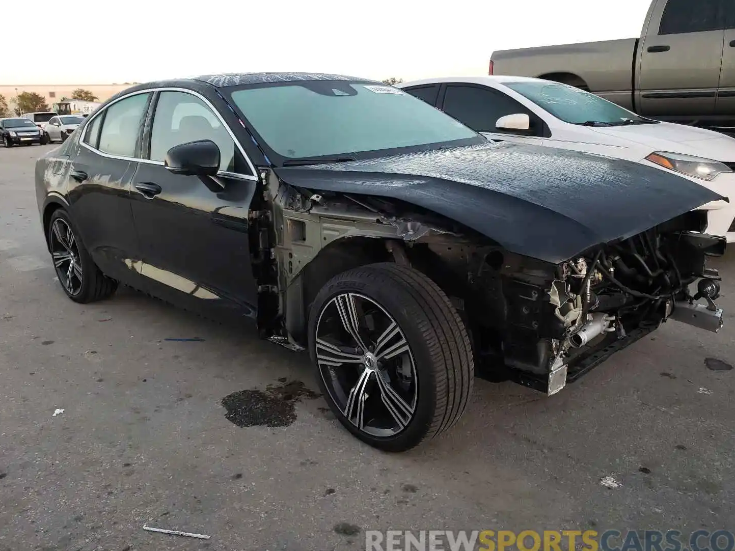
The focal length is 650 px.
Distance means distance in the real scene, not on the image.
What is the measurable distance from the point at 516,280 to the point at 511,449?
813 mm

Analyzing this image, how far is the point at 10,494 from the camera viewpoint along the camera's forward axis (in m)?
2.67

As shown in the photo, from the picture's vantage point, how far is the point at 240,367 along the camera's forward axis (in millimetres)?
3865

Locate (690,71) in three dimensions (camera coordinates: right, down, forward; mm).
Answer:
(3806, -2400, 7571)

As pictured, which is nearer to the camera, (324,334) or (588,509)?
(588,509)

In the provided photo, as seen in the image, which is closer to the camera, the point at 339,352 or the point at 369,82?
the point at 339,352

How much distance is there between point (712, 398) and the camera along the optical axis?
3.27 m

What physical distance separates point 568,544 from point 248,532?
1.15 metres

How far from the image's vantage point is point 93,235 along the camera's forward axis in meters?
4.61

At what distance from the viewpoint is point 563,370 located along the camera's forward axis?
2653mm

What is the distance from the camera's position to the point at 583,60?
8093mm

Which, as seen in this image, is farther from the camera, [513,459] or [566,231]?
[513,459]

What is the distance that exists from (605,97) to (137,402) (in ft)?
22.9

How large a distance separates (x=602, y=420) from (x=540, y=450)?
17.2 inches

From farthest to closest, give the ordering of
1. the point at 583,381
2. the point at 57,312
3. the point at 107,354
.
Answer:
the point at 57,312, the point at 107,354, the point at 583,381

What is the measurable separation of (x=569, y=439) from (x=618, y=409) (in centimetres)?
42

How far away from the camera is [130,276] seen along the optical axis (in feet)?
14.3

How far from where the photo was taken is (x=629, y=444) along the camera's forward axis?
2883 millimetres

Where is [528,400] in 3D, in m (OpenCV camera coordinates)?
(0.83, 0.64, 3.34)

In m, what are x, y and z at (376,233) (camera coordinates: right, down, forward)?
(0.04, -0.18, 2.77)

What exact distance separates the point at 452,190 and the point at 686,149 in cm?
358

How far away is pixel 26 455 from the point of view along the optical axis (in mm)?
2976

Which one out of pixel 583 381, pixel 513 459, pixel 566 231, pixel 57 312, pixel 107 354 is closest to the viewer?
pixel 566 231
